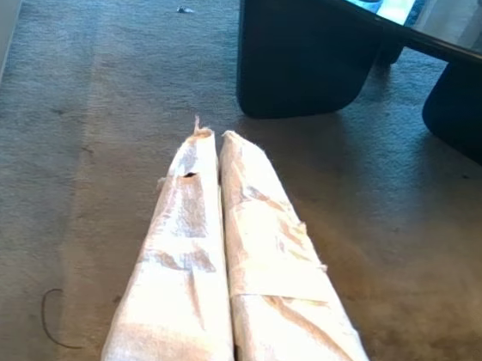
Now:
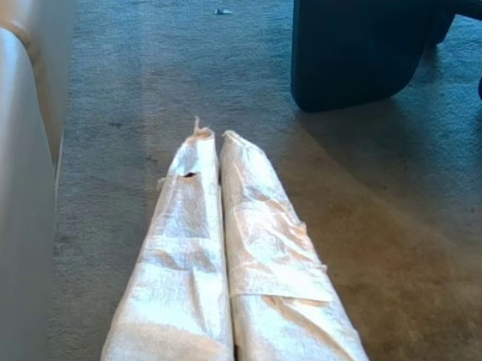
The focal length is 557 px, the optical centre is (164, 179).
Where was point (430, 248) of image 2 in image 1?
[349, 264]
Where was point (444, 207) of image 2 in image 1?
[370, 225]
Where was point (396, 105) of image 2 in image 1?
[340, 120]
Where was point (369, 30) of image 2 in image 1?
[314, 42]
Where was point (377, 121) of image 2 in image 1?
[319, 134]
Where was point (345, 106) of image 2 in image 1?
[290, 116]
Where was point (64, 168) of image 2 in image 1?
out of view
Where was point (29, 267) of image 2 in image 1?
out of view
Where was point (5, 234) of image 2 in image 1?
out of view
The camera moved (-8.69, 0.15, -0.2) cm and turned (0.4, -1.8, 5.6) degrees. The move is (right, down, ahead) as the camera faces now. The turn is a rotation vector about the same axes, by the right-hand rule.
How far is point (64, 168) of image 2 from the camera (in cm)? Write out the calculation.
Same point in image 1: out of view, so can't triangulate
Estimated depth ~ 98.1 cm
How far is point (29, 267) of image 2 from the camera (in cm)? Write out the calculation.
Same point in image 1: out of view, so can't triangulate
Estimated depth ~ 50.0 cm
